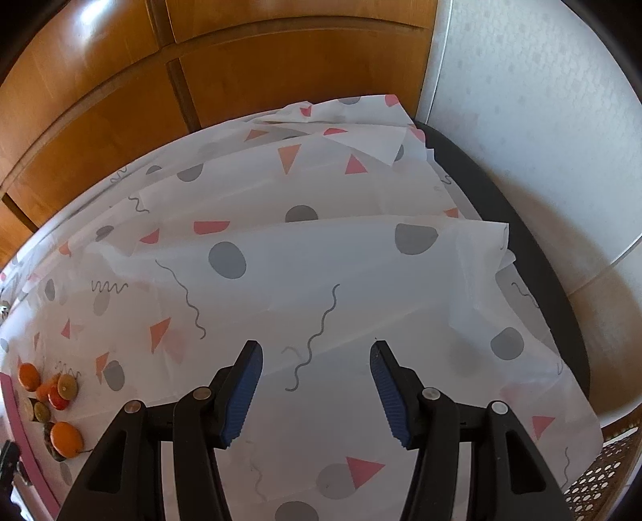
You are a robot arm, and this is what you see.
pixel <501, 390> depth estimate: 5.8 inches
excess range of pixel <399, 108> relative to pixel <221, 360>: 2.0 inches
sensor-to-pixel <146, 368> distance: 6.5 inches
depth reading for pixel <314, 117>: 10.0 inches
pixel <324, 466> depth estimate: 5.4 inches
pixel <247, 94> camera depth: 10.2 inches
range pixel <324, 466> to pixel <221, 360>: 4.3 inches
